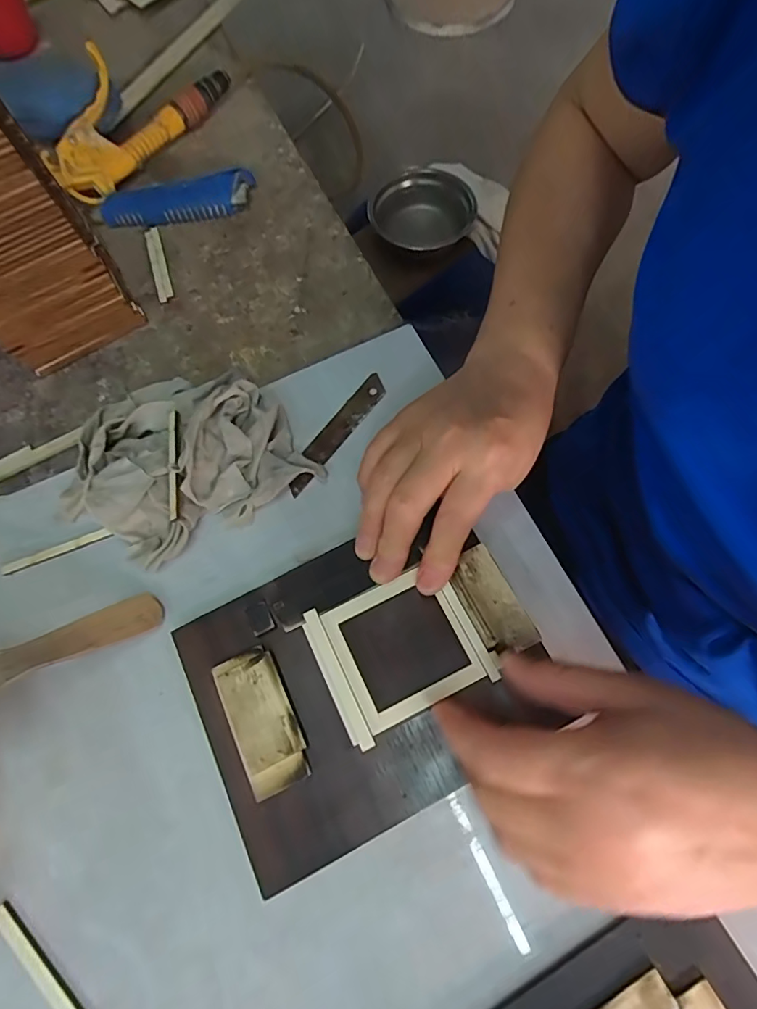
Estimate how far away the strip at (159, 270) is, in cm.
42.4
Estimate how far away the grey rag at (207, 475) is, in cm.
33.6
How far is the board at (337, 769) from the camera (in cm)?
28.3
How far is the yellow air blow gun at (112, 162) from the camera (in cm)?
44.8
